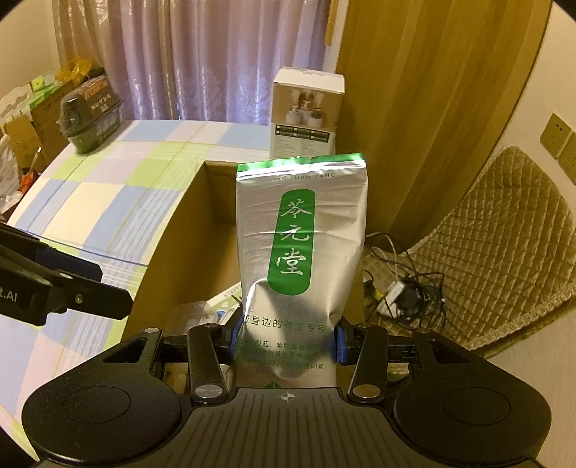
Question: Where is the carton at (306, 98) relative to the quilted chair cushion at (504, 249) in the image, left or right?
Answer: left

Question: To reach the green label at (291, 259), which way would the quilted chair cushion at (504, 249) need to slide across the image, right or left?
Answer: left

Question: Is the green label too wide to go between the gripper's fingers at their full opening of 4 cm?
Answer: no

Question: Is the green label positioned nearer to the camera than the carton at (306, 98), or farther away from it? Answer with closer or farther.
Answer: closer

Question: Compared to the carton at (306, 98), is the quilted chair cushion at (504, 249) down or up on screen?
Answer: down

Question: To be at the quilted chair cushion at (504, 249), must the green label go farther from the camera or closer to it?
Answer: farther

Question: To reach the green label, which vertical direction in the picture must the carton at (306, 98) travel?
Answer: down

